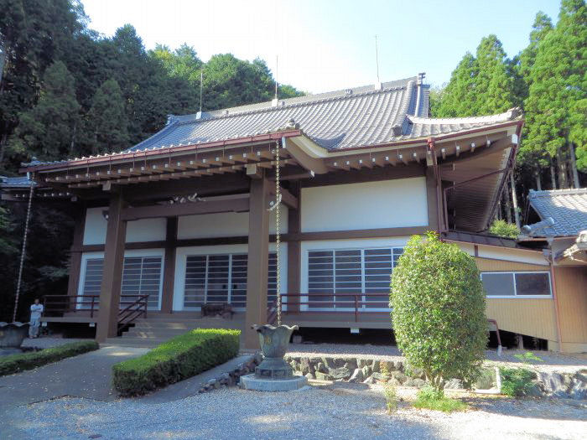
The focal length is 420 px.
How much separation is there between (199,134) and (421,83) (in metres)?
8.58

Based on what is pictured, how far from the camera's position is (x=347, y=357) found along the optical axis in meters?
7.70

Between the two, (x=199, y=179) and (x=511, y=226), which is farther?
(x=511, y=226)

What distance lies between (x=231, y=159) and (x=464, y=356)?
5.72 metres

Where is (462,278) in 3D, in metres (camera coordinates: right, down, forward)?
(2.19, 0.76, 5.39)

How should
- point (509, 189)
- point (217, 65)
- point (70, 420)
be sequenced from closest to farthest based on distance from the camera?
1. point (70, 420)
2. point (509, 189)
3. point (217, 65)

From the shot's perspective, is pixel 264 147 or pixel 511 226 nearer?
pixel 264 147

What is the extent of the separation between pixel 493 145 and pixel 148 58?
86.5 feet

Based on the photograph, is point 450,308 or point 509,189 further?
point 509,189

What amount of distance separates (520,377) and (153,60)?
2984cm

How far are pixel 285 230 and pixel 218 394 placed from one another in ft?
17.9

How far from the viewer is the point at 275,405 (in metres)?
5.30

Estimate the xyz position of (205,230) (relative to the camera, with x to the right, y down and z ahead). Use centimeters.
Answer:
(-253, 31, 1185)

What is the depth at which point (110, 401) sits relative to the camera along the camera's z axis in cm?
586

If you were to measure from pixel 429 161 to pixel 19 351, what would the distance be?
985cm

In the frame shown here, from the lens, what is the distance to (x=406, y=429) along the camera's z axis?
433cm

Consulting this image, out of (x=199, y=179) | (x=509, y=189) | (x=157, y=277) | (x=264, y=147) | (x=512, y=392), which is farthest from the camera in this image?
(x=509, y=189)

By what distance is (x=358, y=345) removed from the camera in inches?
368

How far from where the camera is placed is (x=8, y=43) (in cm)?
1906

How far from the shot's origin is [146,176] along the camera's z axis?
9797mm

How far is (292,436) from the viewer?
411 centimetres

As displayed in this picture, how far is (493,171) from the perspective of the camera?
411 inches

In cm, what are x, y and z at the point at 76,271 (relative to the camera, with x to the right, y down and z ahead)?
(-678, 163, 1298)
